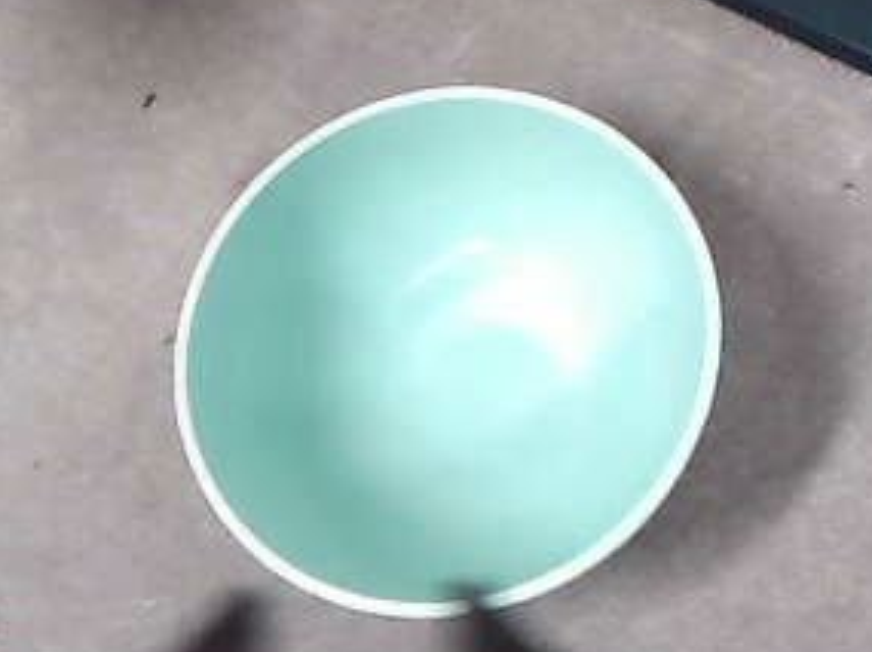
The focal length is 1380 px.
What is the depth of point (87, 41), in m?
0.423
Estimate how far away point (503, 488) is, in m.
0.332
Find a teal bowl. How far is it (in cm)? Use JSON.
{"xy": [454, 316], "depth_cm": 35.0}
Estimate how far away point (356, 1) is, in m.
0.397
